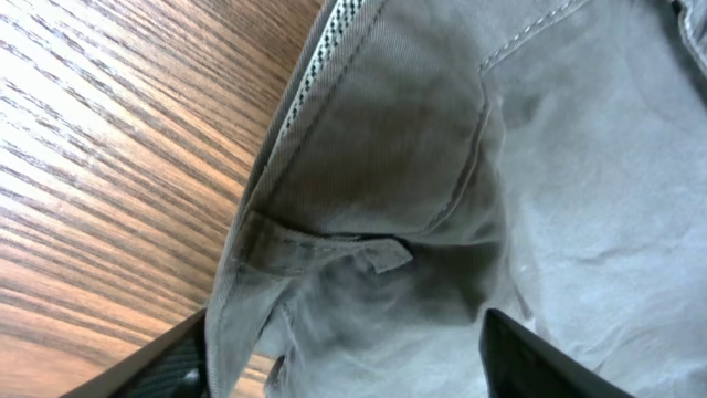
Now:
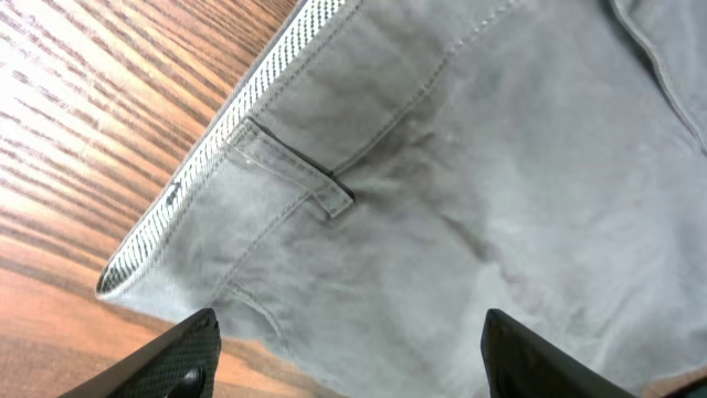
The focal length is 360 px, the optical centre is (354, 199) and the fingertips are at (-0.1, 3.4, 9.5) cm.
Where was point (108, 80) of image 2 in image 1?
[86, 134]
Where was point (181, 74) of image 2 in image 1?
[171, 127]
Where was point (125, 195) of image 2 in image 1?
[108, 251]
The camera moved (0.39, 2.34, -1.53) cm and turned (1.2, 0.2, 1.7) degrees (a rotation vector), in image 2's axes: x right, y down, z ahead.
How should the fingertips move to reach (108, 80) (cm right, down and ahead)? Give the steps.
In image 1: (86, 134)
Lens distortion: small
Without the rotation = (86, 134) rotated by (-1.2, -0.2, -1.7) degrees = (83, 150)
Shift in y = 150 − 80 = 70 px
Pixels from centre = 150 − 199 = -49 px
Depth = (focal length × move down − pixels from centre × move ahead) ÷ shift = (360 × 2.34 − (-49) × (-1.53)) ÷ 70 = (842.4 − 74.97) ÷ 70 = 767.43 ÷ 70 = 11.0 cm
Right of the camera = (x − centre x) × depth ÷ focal length = (108 − 354) × 11.0 ÷ 360 = -7.5 cm
Down from the camera = (y − centre y) × depth ÷ focal length = (80 − 199) × 11.0 ÷ 360 = -3.6 cm
From the fingertips = (right, down, depth) − fingertips = (-7.5, -3.6, 11.0) − (-0.1, 3.4, 9.5) = (-7.4, -7.0, 1.5) cm
Between the fingers? no
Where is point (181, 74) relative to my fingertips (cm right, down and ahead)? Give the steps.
In image 1: (171, 127)
Lens distortion: small
Without the rotation = (171, 127) rotated by (-1.2, -0.2, -1.7) degrees = (168, 140)
Shift in y = 140 − 74 = 66 px
Pixels from centre = 140 − 199 = -59 px
Depth = (focal length × move down − pixels from centre × move ahead) ÷ shift = (360 × 2.34 − (-59) × (-1.53)) ÷ 66 = (842.4 − 90.27) ÷ 66 = 752.13 ÷ 66 = 11.4 cm
Right of the camera = (x − centre x) × depth ÷ focal length = (181 − 354) × 11.4 ÷ 360 = -5.5 cm
Down from the camera = (y − centre y) × depth ÷ focal length = (74 − 199) × 11.4 ÷ 360 = -4.0 cm
From the fingertips = (right, down, depth) − fingertips = (-5.5, -4.0, 11.4) − (-0.1, 3.4, 9.5) = (-5.4, -7.4, 1.9) cm
Between the fingers? no
